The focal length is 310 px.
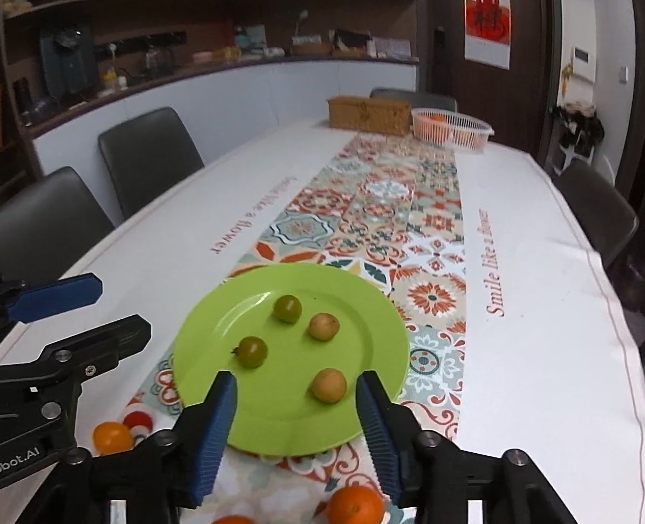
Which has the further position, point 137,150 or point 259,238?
point 137,150

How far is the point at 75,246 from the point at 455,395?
3.019ft

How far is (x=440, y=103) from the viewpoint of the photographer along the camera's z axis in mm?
1068

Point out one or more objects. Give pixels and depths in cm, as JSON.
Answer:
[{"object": "orange tomato", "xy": [112, 438], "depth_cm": 18.3}]

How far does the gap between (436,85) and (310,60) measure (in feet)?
2.973

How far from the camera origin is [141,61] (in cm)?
121.2

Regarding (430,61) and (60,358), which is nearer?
(60,358)

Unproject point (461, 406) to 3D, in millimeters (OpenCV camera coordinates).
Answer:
(127, 124, 239)

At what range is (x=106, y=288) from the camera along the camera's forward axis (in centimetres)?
37.0

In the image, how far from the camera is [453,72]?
1785 millimetres

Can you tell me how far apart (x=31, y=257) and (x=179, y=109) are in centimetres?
86.6

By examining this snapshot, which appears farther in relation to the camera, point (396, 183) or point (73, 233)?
point (73, 233)

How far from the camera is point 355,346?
0.944 ft

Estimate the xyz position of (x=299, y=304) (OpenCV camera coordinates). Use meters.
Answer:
(-0.023, 0.042, 0.306)

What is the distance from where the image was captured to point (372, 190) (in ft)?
1.883

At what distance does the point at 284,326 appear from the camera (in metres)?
0.310

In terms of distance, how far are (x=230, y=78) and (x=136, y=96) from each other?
60.8 cm

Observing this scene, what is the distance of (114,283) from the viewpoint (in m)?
0.376
